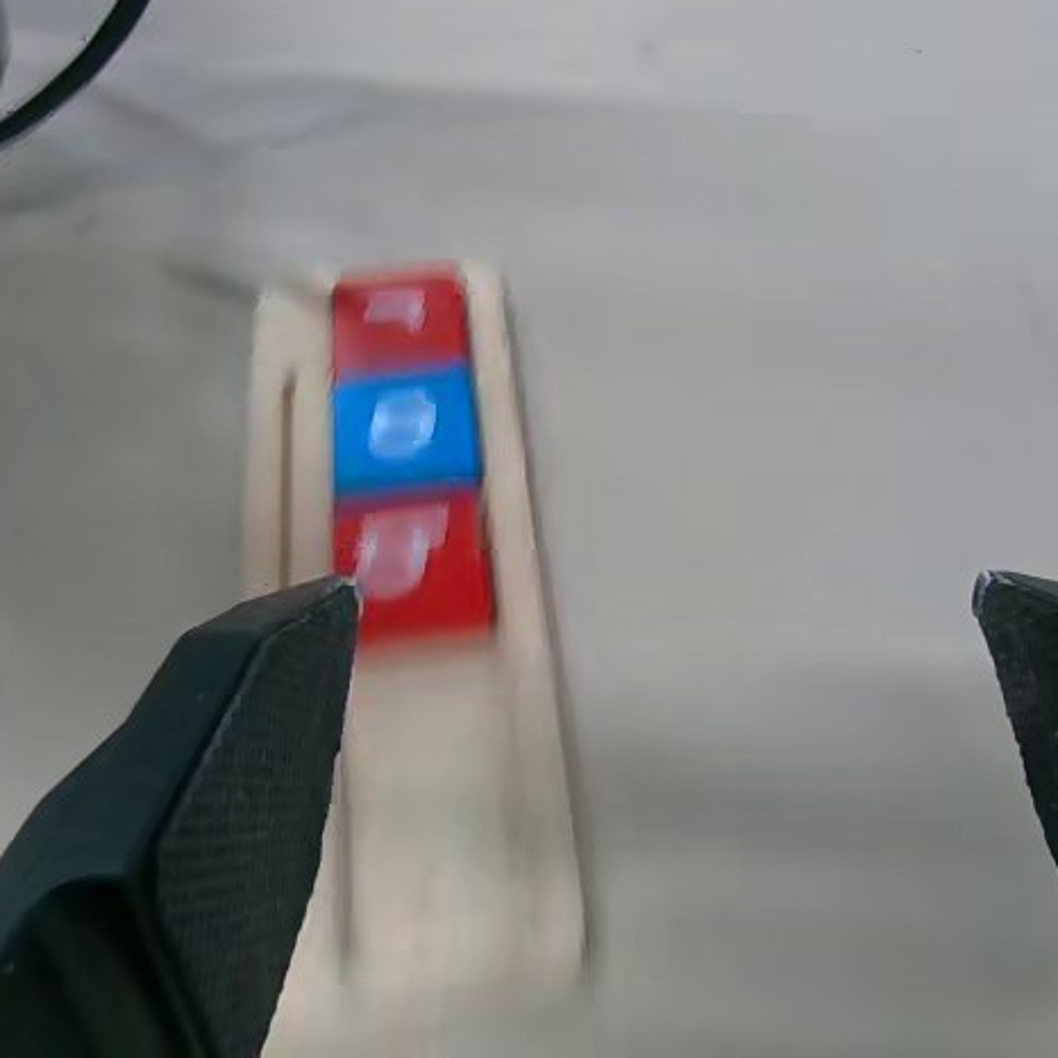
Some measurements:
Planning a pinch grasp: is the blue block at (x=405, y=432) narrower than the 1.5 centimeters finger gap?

no

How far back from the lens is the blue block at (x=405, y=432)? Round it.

20 centimeters

